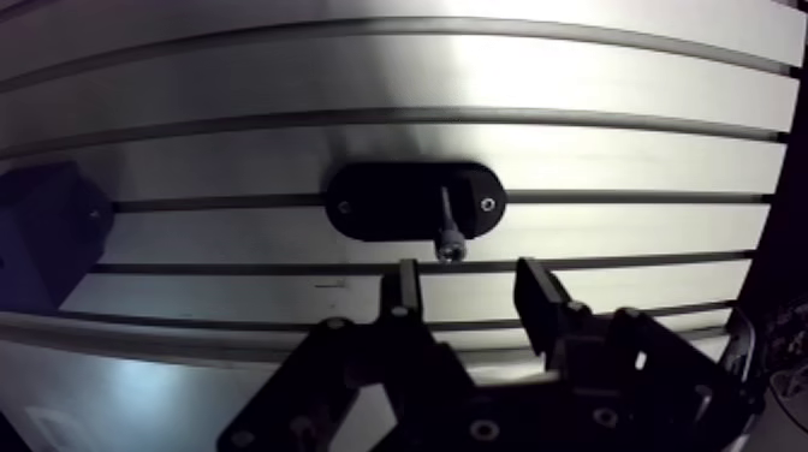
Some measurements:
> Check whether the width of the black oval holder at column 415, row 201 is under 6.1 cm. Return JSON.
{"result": true}
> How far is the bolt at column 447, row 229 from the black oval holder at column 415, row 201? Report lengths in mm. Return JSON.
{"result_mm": 33}
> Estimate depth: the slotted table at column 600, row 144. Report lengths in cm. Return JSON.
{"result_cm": 25.1}
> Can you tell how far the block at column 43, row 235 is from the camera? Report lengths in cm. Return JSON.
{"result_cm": 22.5}
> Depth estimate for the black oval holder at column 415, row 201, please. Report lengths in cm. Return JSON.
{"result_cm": 25.7}
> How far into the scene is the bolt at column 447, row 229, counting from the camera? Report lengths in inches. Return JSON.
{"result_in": 9.1}
